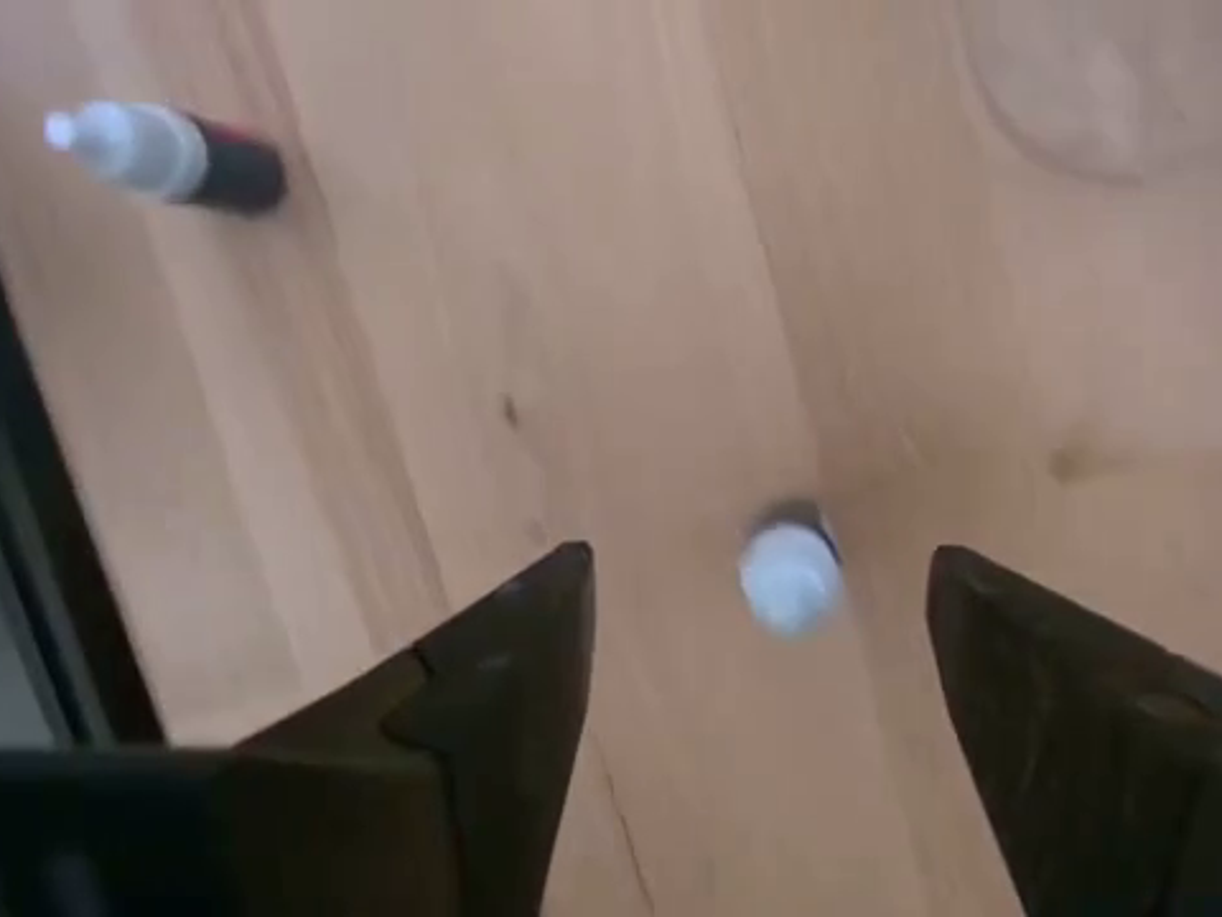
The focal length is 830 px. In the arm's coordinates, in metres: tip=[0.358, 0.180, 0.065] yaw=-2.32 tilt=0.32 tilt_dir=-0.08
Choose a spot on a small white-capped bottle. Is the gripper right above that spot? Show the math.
Small white-capped bottle: at (787, 561)
Where the gripper would land: (801, 539)
Offset right in the image ≈ -0.002 m
Offset up in the image ≈ -0.003 m
Image right, in the arm's axes = (cos(yaw), sin(yaw)) = (cos(-2.32), sin(-2.32)) = (-0.681, -0.732)
Image up, in the arm's axes = (-sin(yaw), cos(yaw)) = (0.732, -0.681)
Move = offset right × image right + offset up × image up = -0.002 × (-0.681, -0.732) + (-0.003) × (0.732, -0.681) = (-0.001, 0.004) m
Target = tip + move = (0.358, 0.180) + (-0.001, 0.004) = (0.357, 0.184) m
Length of the move = √((-0.001)² + 0.004²) = 0.004 m
Lined up (within 0.02 m)? 0.004 < 0.02, so yes
